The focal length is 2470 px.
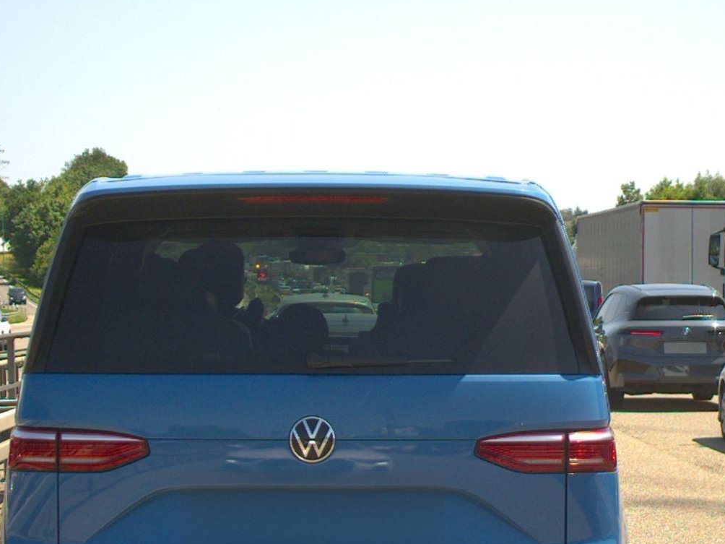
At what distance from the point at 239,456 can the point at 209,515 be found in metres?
0.20

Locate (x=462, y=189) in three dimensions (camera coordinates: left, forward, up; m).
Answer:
(-0.31, 7.74, 0.26)

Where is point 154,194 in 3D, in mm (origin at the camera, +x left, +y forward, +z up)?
(611, 7269, 226)

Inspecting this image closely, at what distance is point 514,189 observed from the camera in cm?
773

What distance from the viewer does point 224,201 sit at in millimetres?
6984

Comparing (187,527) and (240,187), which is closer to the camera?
(187,527)

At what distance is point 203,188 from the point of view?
302 inches

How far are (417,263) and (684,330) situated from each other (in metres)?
25.7

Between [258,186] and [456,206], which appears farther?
[258,186]

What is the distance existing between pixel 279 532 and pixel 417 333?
0.72m

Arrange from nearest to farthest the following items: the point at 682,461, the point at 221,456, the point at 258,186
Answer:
the point at 221,456 < the point at 258,186 < the point at 682,461

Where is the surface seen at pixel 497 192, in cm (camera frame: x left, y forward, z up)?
(-40, 736, 23)

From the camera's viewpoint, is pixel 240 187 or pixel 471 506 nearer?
pixel 471 506

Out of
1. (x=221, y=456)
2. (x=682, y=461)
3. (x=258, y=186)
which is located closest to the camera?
(x=221, y=456)

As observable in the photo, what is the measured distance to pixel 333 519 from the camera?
7050mm

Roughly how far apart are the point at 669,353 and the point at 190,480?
2610 centimetres

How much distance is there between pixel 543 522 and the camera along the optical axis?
6992 mm

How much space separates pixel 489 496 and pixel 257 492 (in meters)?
0.66

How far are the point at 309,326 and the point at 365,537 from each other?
76 centimetres

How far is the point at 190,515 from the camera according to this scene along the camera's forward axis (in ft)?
22.9

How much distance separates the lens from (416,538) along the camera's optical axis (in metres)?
6.99

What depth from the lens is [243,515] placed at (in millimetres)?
6982

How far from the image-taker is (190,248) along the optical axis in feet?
23.1
